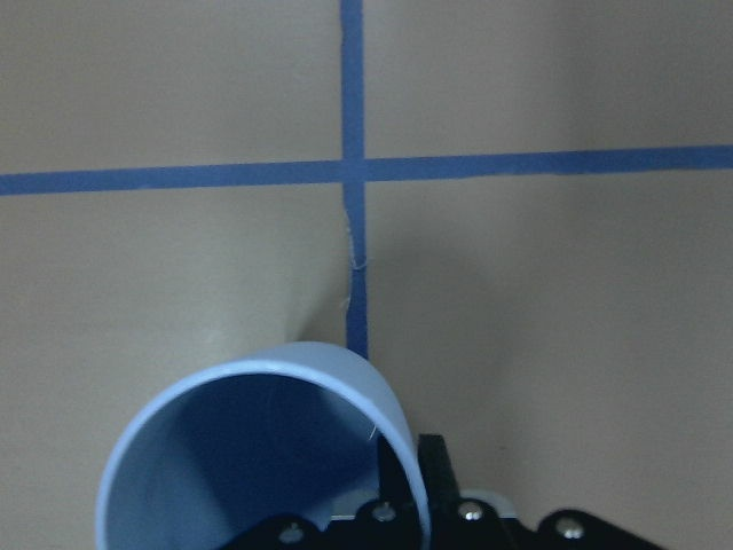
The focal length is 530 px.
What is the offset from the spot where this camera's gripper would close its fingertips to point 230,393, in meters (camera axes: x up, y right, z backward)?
(0.015, -0.062, -0.031)

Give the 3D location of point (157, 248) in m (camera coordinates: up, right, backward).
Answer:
(0.013, -0.097, -0.242)

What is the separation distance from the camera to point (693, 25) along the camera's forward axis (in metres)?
0.216

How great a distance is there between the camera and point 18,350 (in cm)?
25.1

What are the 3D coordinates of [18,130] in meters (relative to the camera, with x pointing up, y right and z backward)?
(0.068, -0.161, -0.244)

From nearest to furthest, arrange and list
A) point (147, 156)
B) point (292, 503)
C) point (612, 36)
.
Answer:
1. point (292, 503)
2. point (612, 36)
3. point (147, 156)

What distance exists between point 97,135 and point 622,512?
0.288 meters

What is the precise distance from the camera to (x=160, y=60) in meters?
0.236

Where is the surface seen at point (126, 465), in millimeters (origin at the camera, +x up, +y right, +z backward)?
(-47, -60, -131)

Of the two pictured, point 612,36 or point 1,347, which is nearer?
point 612,36

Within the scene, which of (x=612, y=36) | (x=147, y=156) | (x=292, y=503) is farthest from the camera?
(x=147, y=156)

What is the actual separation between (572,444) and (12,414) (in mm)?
261

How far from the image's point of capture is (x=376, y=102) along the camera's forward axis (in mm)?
229

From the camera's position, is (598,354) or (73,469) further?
(73,469)

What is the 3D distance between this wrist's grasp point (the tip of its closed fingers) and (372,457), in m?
0.063

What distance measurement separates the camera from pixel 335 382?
0.436ft

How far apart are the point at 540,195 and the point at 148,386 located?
0.645ft

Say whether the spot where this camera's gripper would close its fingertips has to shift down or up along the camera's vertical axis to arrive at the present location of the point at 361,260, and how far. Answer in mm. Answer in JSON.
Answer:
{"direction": "up", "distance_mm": 65}

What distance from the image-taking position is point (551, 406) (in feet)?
0.760

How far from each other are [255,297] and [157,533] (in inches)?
4.46

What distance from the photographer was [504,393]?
0.765 ft

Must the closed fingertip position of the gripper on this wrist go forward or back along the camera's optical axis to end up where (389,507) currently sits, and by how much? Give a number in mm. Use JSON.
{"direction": "back", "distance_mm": 46}

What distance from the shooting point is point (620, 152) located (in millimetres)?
222

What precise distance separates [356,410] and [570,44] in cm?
17.7

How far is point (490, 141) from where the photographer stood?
226mm

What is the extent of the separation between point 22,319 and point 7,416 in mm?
48
